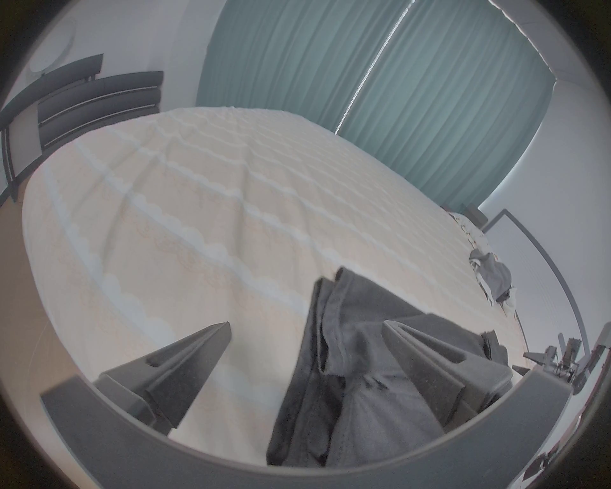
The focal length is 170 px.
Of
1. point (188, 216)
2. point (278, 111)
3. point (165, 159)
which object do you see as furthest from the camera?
point (278, 111)

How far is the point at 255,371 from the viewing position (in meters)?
0.09

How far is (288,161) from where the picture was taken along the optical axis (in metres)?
0.33

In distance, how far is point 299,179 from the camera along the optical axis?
29.0 cm

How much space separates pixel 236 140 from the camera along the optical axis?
1.021 feet

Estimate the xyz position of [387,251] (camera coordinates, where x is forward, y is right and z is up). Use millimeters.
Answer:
(260, 140, -11)

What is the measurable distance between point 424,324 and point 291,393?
17.7cm

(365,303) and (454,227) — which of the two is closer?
(365,303)

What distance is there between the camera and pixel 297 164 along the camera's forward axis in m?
0.33

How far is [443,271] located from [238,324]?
44.3 cm

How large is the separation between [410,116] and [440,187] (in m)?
0.75

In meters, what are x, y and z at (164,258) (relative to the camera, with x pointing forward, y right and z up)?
(0.110, -0.115, -0.011)

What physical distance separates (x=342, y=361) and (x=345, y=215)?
0.713ft

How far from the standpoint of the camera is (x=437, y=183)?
1.31m

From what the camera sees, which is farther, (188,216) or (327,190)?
(327,190)

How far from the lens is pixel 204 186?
17.9cm

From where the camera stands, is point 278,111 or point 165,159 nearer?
point 165,159

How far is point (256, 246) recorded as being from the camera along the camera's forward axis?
6.31 inches

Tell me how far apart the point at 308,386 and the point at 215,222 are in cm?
16.5

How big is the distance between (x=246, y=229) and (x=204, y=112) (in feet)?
1.58

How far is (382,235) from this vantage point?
0.940 ft

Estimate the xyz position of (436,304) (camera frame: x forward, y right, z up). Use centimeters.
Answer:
(22.9, 22.8, -10.4)

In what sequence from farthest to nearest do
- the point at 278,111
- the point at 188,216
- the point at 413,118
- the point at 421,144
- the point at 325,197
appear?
the point at 421,144 > the point at 413,118 > the point at 278,111 > the point at 325,197 > the point at 188,216
